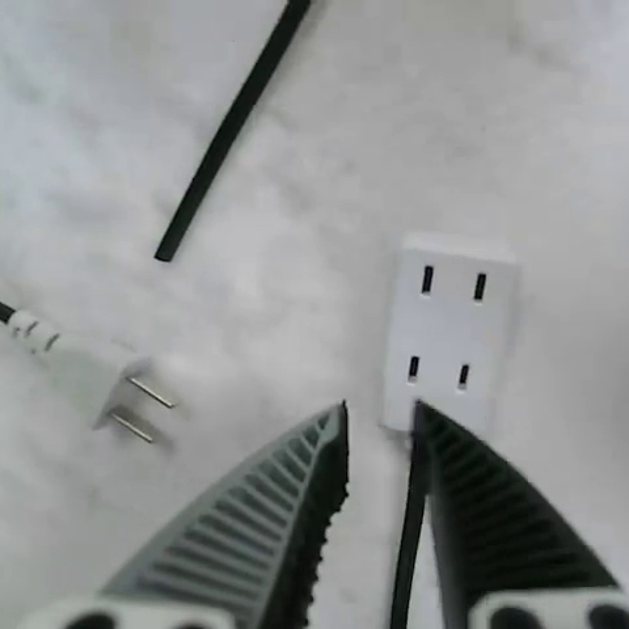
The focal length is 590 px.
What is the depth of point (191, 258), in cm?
15.9
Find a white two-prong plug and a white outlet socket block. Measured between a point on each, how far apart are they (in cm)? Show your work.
White two-prong plug: at (97, 374), depth ≈ 16.6 cm
White outlet socket block: at (455, 295), depth ≈ 15.2 cm
Difference across the image ≈ 10.1 cm
Depth difference = 16.6 − 15.2 = 1.4 cm
Distance = √(difference across the image² + depth difference²) = √(10.1² + 1.4²) = 10.2 cm
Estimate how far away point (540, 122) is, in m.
0.140
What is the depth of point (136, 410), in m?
0.172
